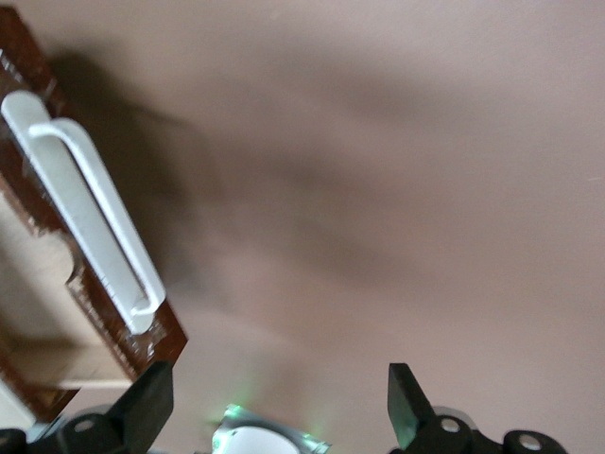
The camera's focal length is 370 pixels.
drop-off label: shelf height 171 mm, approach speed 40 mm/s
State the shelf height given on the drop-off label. The shelf height on the label is 171 mm.
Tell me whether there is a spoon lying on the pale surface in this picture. No, there isn't.
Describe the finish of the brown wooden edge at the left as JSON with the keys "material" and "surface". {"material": "wood", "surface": "dark reddish-brown and glossy, with scuffed pale marks"}
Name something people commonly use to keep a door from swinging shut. A doorstop.
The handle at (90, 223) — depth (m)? 0.305
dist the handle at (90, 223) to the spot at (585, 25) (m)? 0.423
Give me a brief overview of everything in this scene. A wooden piece with dark brown edges and a white bar attached to it sits at the left, over a plain pinkish-beige surface with soft shadows. Two black gripper fingers reach in from the bottom, and between them is a white rounded object with greenish lights beside it.
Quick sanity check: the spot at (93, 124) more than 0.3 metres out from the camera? yes
